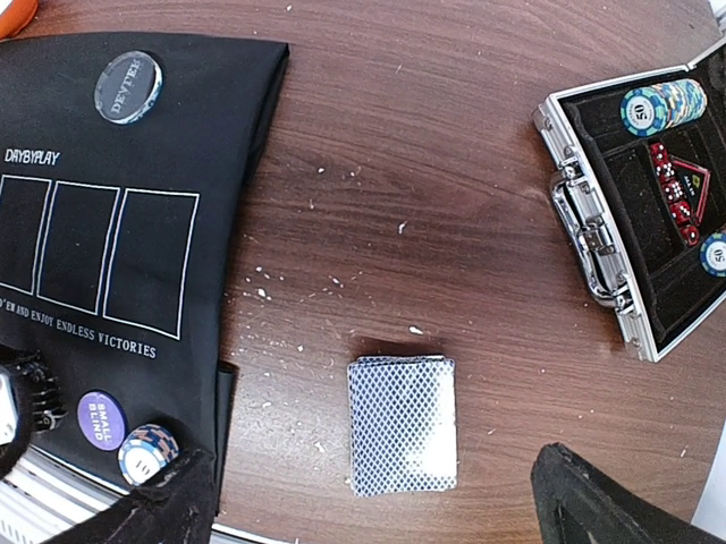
Fingertips: closer than 100 millimetres to the purple chip @ x=102, y=418?
No.
